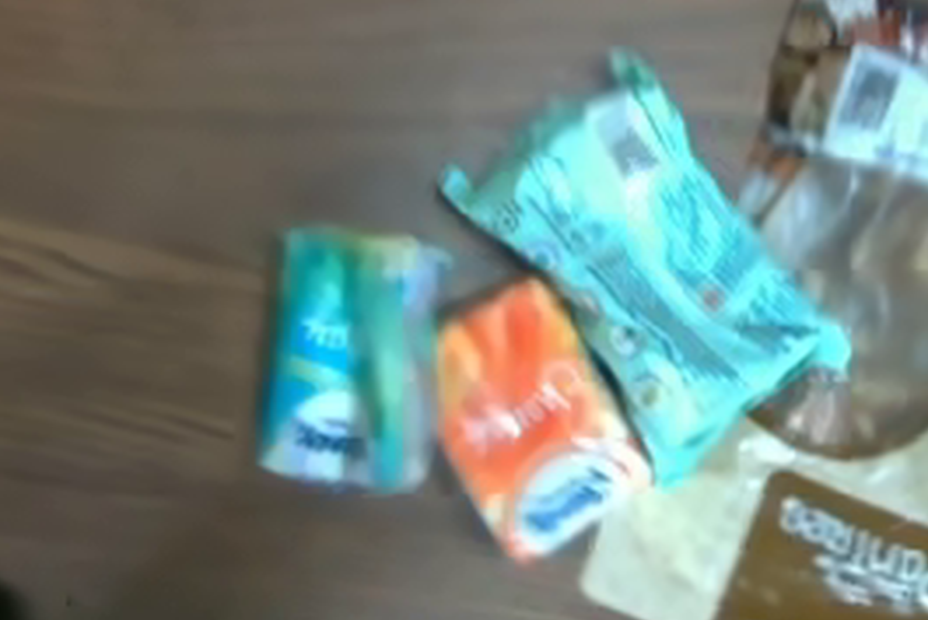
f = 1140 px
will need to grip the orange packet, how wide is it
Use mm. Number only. 53
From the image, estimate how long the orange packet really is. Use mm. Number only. 77
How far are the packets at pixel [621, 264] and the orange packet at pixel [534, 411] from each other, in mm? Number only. 54
